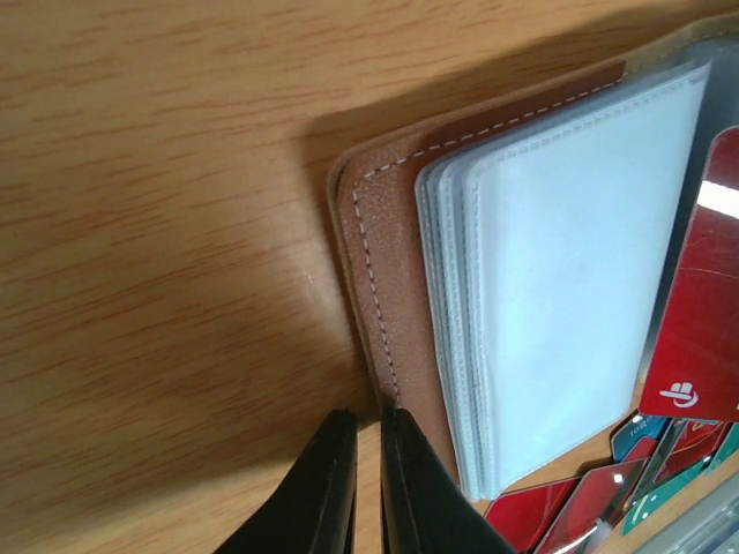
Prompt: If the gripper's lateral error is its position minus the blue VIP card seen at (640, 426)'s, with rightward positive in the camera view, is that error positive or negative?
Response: Negative.

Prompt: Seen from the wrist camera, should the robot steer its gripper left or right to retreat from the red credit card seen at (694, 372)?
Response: Left.

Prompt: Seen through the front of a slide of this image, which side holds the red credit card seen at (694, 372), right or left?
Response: Right.

